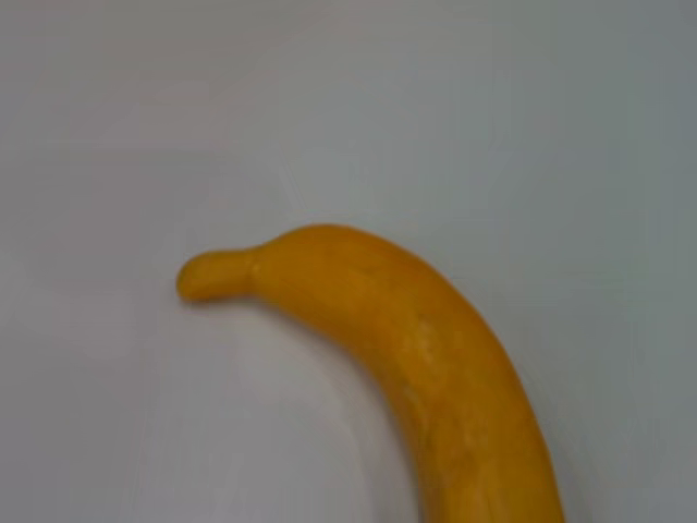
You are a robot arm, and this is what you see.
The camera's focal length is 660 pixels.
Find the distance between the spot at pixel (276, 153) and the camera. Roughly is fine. 31 centimeters
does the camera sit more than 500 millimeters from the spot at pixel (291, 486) no
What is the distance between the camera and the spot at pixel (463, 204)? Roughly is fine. 30 centimeters
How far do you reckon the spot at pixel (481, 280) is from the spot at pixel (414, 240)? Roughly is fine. 3 centimeters
